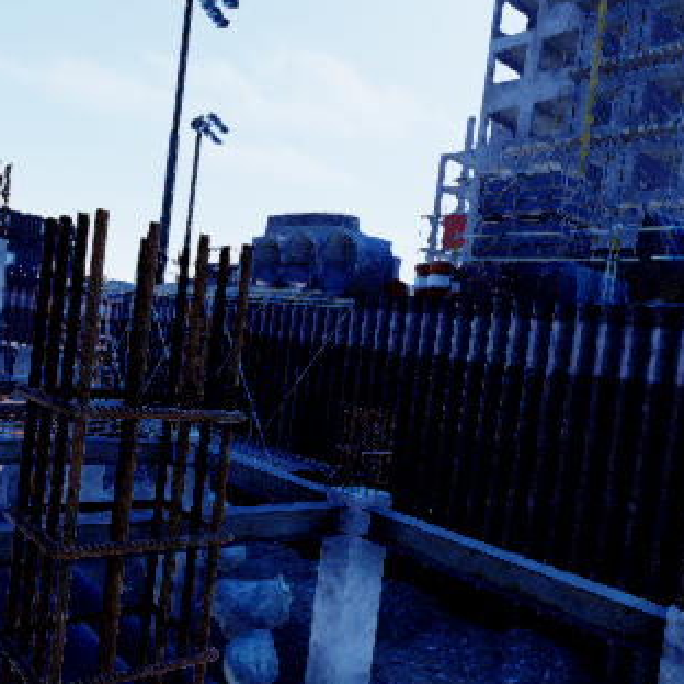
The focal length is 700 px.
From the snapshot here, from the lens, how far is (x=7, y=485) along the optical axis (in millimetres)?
21175

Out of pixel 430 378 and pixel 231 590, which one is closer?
pixel 231 590

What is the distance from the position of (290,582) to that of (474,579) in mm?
9396

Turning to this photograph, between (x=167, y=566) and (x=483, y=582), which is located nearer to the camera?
(x=167, y=566)

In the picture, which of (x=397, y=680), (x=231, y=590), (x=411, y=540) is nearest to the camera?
(x=411, y=540)

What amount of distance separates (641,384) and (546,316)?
2329 mm

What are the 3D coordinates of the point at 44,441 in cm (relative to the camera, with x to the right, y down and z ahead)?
(-88, 32, 238)

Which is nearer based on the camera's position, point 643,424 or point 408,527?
point 408,527

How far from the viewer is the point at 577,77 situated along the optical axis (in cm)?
4072

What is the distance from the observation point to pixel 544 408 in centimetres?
1203

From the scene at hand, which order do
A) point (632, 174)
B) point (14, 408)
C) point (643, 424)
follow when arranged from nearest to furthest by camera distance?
point (643, 424) → point (14, 408) → point (632, 174)

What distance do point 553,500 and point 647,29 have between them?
35.7m

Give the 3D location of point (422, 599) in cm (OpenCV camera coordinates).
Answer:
(168, 522, 1373)

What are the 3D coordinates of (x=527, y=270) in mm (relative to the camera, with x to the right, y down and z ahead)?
(3846, -1424, 13962)

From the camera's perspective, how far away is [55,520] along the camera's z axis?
88.8 inches

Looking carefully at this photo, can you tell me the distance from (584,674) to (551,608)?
205 inches

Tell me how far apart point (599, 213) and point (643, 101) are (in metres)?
6.45

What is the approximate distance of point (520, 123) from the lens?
4483cm

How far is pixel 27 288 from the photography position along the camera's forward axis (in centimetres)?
5225

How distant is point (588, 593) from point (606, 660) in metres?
5.49

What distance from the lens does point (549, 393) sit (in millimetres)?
11988

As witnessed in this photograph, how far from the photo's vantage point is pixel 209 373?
2512 millimetres

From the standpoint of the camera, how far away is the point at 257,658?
11.7 metres
